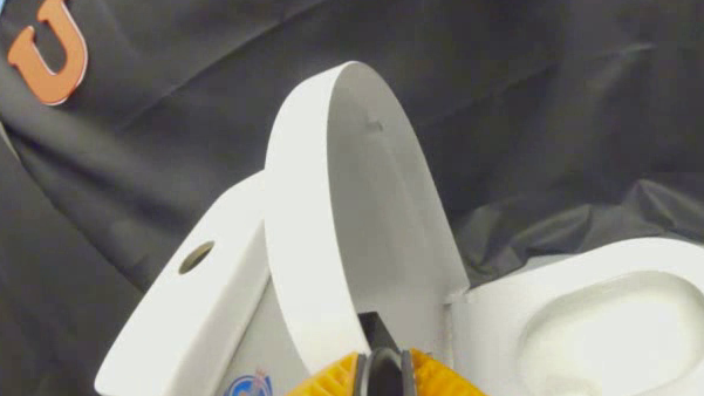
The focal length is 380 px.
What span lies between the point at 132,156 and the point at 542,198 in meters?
1.084

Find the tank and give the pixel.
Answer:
(190,306)

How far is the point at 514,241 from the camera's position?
39.78 inches

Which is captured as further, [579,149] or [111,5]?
[579,149]

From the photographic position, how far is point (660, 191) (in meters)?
0.785

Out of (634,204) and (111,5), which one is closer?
(111,5)

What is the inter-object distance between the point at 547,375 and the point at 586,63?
0.761 m

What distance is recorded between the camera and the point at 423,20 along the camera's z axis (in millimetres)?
692

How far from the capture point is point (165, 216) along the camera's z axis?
938 mm

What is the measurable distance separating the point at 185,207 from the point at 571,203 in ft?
3.410

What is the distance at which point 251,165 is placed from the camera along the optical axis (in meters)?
0.886

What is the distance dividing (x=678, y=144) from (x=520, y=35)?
0.532 m

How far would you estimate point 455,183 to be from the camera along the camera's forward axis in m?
0.914

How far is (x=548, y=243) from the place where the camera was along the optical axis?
0.955 metres

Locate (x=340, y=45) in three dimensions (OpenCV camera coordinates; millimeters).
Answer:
(-30, -363, 725)

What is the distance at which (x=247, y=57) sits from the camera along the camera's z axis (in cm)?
73.5

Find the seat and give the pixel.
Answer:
(623, 341)

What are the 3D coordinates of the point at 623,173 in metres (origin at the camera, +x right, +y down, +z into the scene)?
(0.719, -0.078, 0.815)
